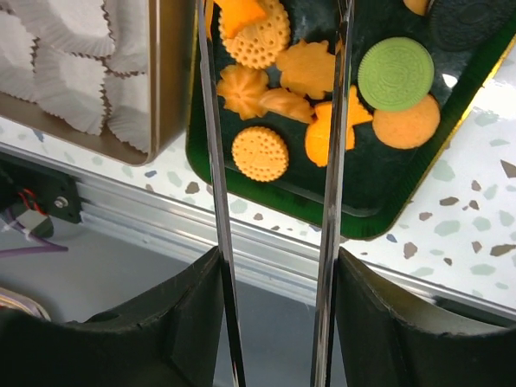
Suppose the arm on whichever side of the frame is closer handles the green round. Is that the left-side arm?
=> no
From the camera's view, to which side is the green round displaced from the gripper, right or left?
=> right
